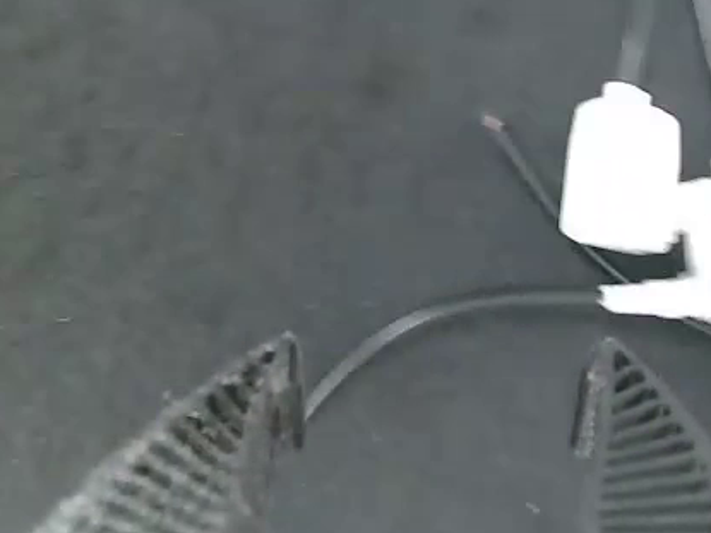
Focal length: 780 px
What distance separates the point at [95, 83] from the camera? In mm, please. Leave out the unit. 267
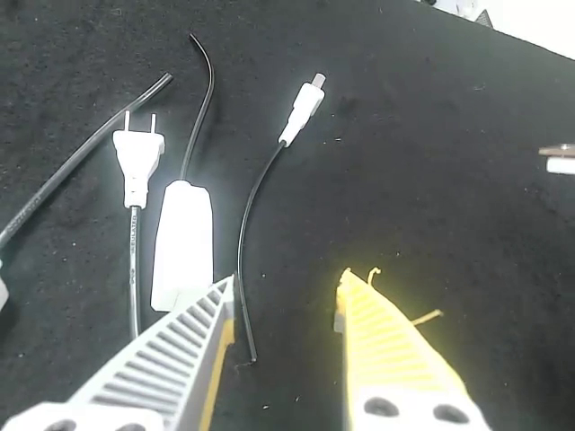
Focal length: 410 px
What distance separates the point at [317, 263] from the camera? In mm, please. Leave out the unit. 211
